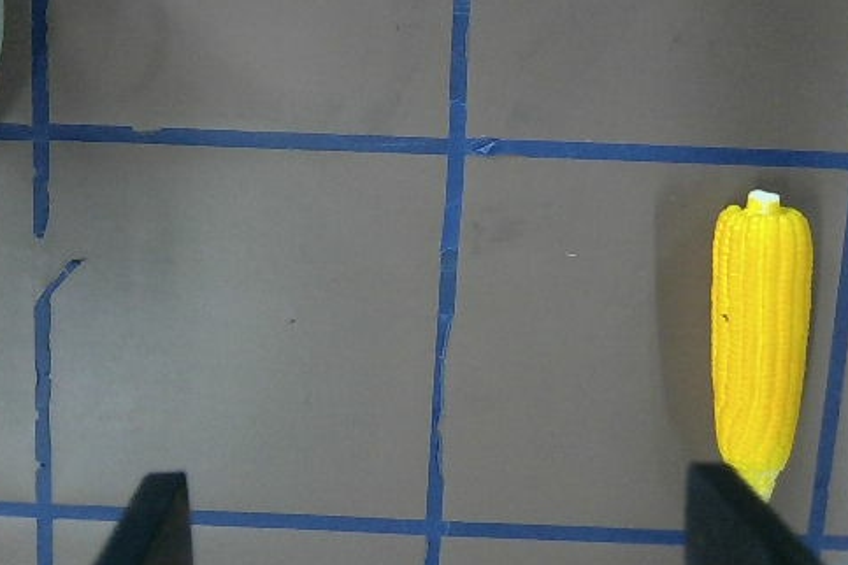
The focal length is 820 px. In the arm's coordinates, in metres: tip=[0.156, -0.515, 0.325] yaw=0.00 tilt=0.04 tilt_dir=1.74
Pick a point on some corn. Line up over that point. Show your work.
Corn: at (761, 244)
Where the gripper would land: (401, 257)
Error right in the image ≈ 0.191 m
Error up in the image ≈ 0.010 m
Image right, in the arm's axes = (cos(yaw), sin(yaw)) = (cos(0.00), sin(0.00)) = (1.000, 0.000)
Image up, in the arm's axes = (-sin(yaw), cos(yaw)) = (0.000, 1.000)
Move = error right · image right + error up · image up = 0.191 · (1.000, 0.000) + 0.010 · (0.000, 1.000) = (0.191, 0.010) m
New position = tip + move = (0.156, -0.515) + (0.191, 0.010) = (0.347, -0.505) m
Length of the move = √(0.191² + 0.010²) = 0.191 m
Lined up to begin with (within 0.02 m)? 0.191 ≥ 0.02, so no
